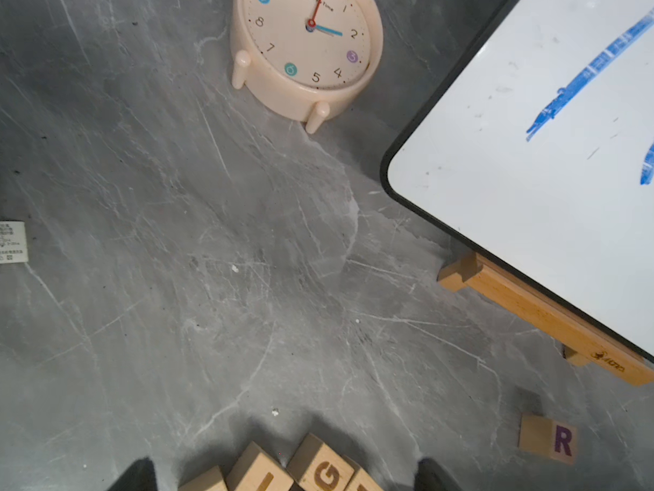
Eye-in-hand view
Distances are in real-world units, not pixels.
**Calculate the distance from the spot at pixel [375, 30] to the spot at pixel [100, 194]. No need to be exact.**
Approx. 25 centimeters

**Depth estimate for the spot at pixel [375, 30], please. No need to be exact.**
Approx. 32 centimeters

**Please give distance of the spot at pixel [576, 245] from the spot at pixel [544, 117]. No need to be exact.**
Approx. 10 centimeters

